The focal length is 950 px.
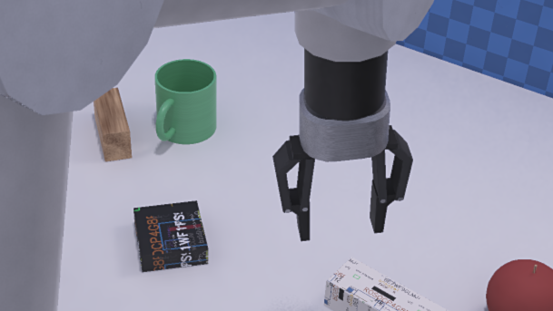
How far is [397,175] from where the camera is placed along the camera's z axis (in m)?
0.821

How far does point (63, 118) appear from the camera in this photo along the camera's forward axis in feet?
1.325

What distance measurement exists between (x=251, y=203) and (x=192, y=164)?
105mm

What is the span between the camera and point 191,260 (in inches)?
42.08

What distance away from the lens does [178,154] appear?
123.1 cm

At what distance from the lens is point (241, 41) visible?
4.764ft

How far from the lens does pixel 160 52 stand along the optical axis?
1421 millimetres

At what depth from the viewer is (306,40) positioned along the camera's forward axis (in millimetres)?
696

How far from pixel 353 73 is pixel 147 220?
1.504 ft

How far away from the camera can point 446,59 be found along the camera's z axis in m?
1.425

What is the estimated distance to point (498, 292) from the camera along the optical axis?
38.80 inches

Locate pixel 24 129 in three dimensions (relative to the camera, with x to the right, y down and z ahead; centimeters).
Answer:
(-10.3, -1.1, 38.6)

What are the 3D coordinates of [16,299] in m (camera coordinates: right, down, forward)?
(-0.117, 0.065, 0.426)

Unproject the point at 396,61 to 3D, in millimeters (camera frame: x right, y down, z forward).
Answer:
(178, -140, 1423)
